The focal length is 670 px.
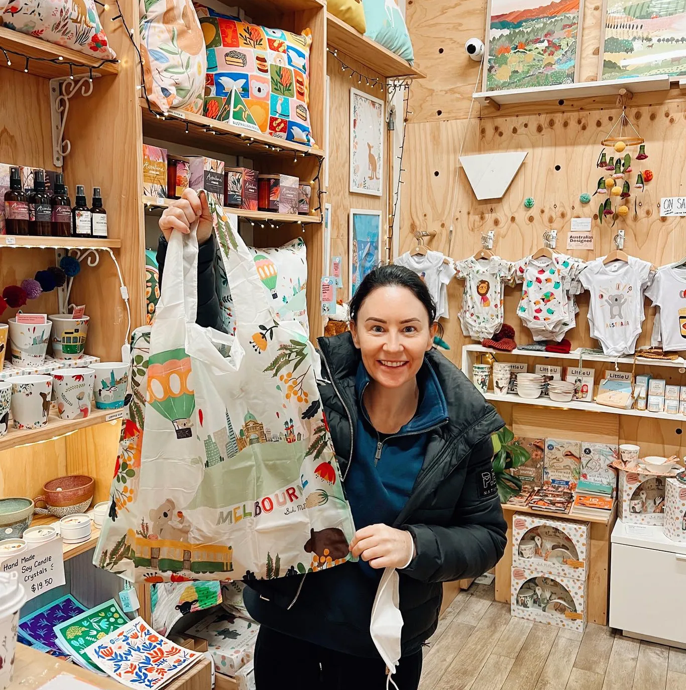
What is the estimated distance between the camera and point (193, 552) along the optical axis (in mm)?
1156

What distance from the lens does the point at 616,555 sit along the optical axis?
10.0 feet

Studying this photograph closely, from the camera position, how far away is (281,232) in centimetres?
259

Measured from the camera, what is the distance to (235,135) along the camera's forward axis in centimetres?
209

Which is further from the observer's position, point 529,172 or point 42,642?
point 529,172

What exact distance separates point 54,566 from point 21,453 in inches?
14.8

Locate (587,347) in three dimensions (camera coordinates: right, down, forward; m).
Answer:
(1.24, 0.01, 3.42)

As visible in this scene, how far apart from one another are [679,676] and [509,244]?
6.96ft

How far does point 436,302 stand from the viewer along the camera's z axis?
12.2 feet

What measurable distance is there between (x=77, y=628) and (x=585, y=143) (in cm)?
304

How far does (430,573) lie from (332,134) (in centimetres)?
237

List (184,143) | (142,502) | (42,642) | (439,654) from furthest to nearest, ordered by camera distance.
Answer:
(439,654) > (184,143) > (42,642) > (142,502)

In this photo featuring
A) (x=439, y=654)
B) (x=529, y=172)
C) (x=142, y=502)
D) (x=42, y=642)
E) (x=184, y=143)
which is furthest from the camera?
(x=529, y=172)

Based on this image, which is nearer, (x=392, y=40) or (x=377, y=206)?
(x=392, y=40)

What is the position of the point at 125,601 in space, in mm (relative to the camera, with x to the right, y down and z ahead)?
(-597, 705, 1849)

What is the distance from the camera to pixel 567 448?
352cm

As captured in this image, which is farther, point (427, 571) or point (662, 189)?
point (662, 189)

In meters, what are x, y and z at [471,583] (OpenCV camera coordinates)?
(0.67, 1.25, 3.54)

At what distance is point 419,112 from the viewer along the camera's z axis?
377 centimetres

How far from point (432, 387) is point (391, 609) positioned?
438 millimetres

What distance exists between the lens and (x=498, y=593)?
3389 mm

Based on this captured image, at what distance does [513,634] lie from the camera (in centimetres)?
309

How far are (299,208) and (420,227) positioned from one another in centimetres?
151
